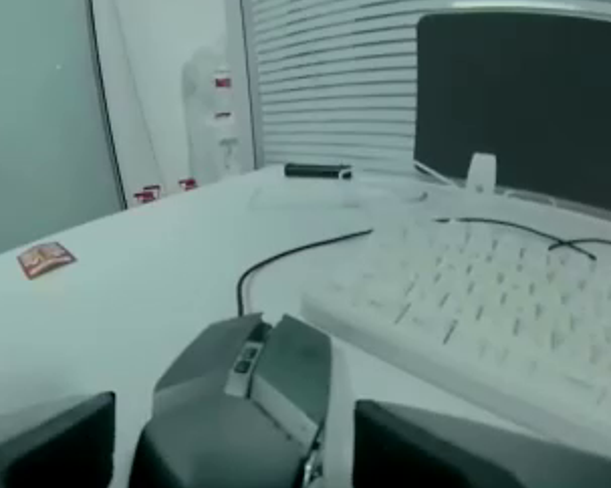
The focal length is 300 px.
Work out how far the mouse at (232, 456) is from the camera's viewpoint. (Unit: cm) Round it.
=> About 8 cm
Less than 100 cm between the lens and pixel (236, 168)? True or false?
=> False
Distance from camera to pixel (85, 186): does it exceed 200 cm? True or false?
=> False
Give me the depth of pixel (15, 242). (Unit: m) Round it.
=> About 0.93 m
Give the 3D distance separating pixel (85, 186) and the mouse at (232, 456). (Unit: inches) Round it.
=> About 57 in
